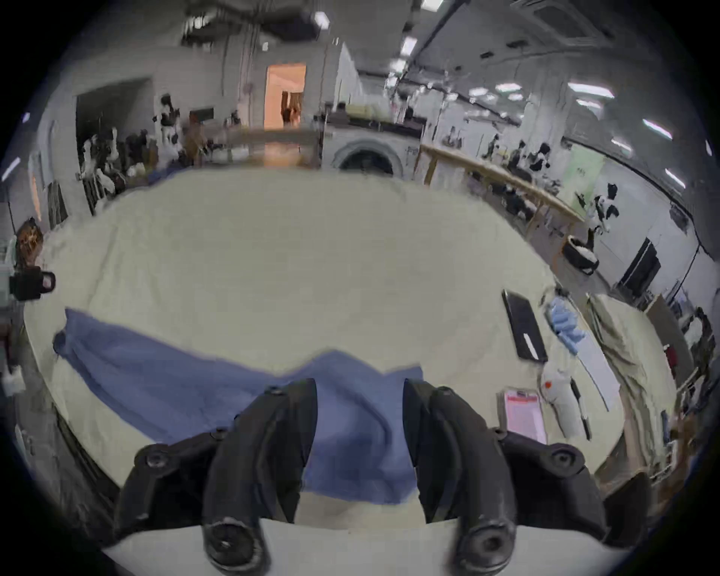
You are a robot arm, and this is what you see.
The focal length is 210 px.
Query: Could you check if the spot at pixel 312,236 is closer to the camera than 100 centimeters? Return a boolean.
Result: True
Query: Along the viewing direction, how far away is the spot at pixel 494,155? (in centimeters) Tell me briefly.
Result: The camera sees the spot at pixel 494,155 at a depth of 448.3 centimeters.
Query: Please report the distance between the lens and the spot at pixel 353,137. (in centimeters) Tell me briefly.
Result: The estimated depth of the spot at pixel 353,137 from the camera is 105.3 centimeters.
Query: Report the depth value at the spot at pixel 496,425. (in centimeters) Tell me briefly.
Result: In this image, the depth of the spot at pixel 496,425 is roughly 19.6 centimeters.
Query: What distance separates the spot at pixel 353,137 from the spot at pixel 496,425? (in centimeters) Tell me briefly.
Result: Going straight from the spot at pixel 353,137 to the spot at pixel 496,425 covers 138.0 centimeters.
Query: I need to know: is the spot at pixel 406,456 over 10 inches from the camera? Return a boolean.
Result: False
